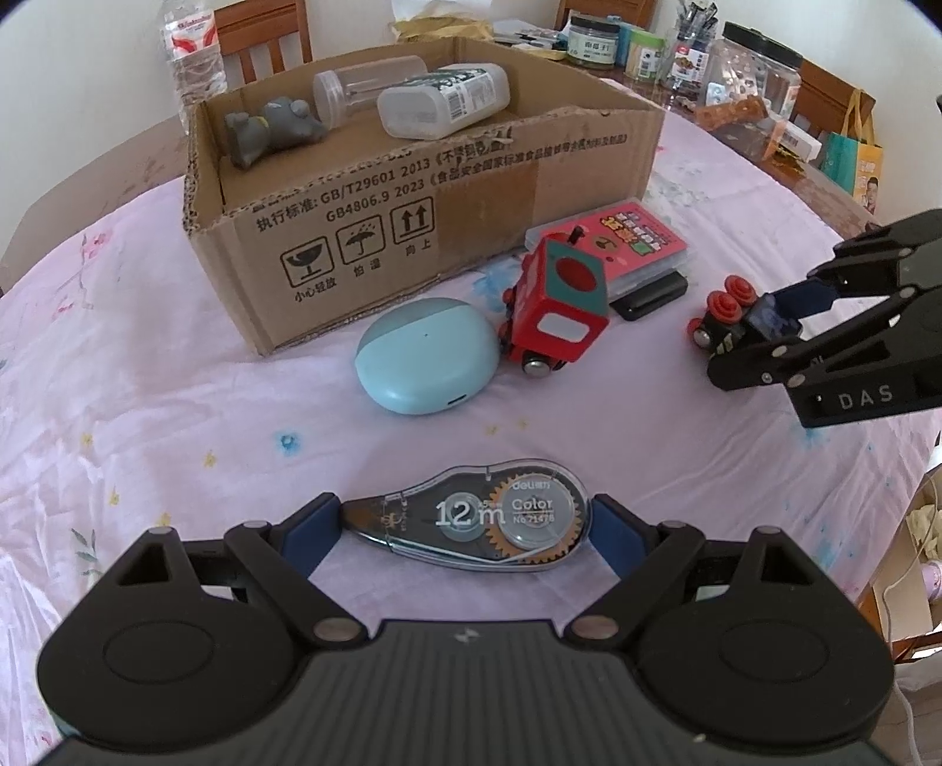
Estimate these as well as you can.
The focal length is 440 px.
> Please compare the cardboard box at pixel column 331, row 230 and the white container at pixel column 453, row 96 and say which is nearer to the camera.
The cardboard box
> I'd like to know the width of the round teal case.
About 5.7 cm
